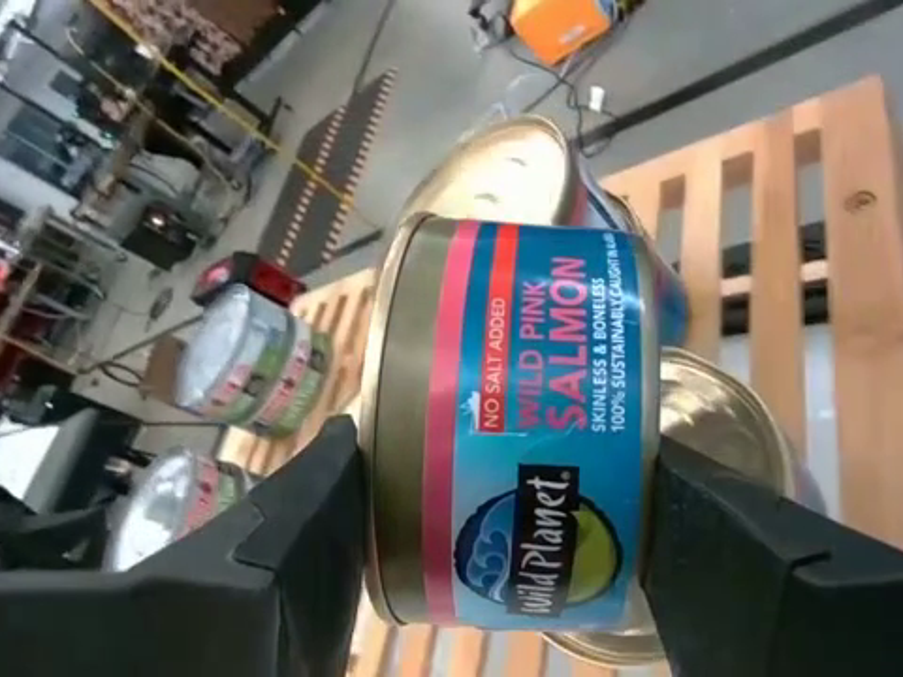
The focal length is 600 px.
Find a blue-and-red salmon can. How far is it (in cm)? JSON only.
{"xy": [514, 433], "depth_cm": 8.7}
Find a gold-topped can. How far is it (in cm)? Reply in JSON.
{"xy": [697, 418], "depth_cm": 15.5}
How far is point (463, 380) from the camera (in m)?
0.088
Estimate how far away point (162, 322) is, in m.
3.511
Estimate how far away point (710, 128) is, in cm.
157.2
